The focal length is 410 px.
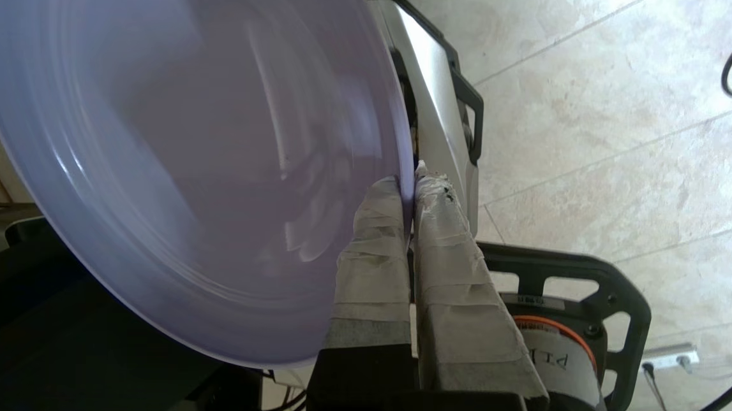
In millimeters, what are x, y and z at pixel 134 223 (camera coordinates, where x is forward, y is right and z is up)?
(207, -115, -9)

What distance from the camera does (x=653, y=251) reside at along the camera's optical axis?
110.7 centimetres

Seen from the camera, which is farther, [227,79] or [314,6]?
[227,79]

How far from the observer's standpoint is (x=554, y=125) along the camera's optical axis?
3.303 ft

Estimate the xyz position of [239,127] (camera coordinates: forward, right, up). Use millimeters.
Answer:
(193, -58, 36)

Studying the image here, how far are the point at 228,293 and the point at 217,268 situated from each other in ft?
0.045

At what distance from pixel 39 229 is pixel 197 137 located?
0.315 meters

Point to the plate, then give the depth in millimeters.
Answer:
(174,162), 206 millimeters

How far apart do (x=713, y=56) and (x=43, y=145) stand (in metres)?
1.135

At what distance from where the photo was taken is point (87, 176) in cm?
19.8

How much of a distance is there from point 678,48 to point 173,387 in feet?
3.549

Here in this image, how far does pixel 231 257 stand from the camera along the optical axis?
20.7 cm

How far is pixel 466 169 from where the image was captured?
2.881 feet

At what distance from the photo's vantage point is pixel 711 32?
0.826 metres

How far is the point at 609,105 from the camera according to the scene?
94.6cm

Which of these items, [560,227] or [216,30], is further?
[560,227]

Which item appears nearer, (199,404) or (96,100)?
(96,100)

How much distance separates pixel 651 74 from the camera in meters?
0.891
